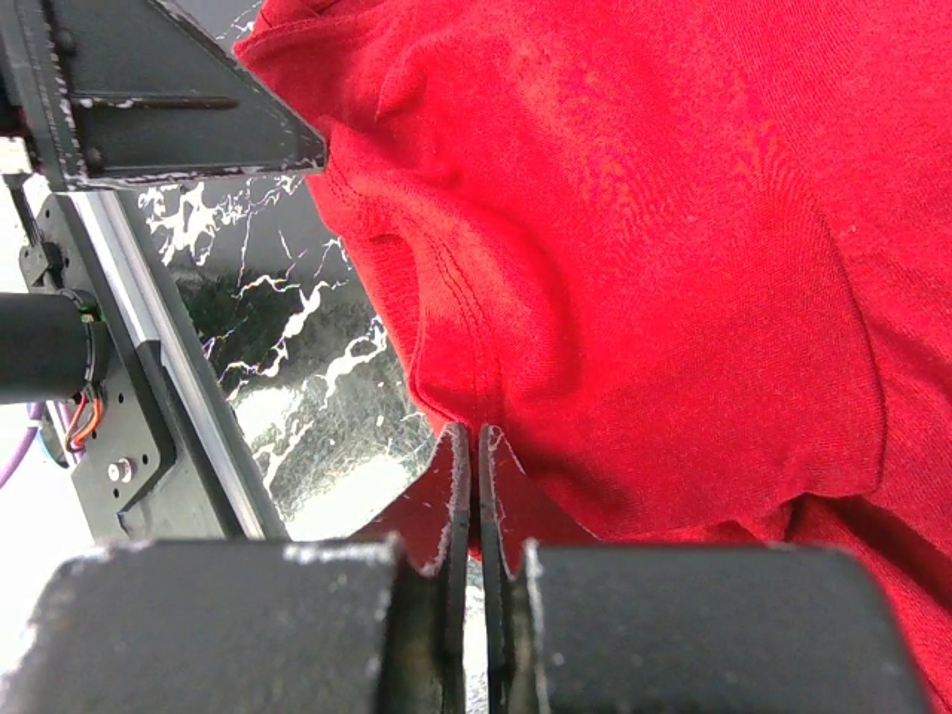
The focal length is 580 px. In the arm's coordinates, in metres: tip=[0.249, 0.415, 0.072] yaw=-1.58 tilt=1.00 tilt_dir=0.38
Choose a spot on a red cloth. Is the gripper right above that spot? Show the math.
Red cloth: at (646, 229)
Going straight down, the gripper lands at: (541, 427)
Error right in the image ≈ 0.036 m
Error up in the image ≈ 0.055 m
Image right, in the arm's axes = (cos(yaw), sin(yaw)) = (cos(-1.58), sin(-1.58)) = (-0.009, -1.000)
Image up, in the arm's axes = (-sin(yaw), cos(yaw)) = (1.000, -0.009)
Move = error right × image right + error up × image up = 0.036 × (-0.009, -1.000) + 0.055 × (1.000, -0.009) = (0.055, -0.036) m
Goal = tip + move = (0.249, 0.415) + (0.055, -0.036) = (0.304, 0.379) m
Distance to move = √(0.055² + (-0.036)²) = 0.066 m
Lined up (within 0.02 m)? 0.066 ≥ 0.02, so no
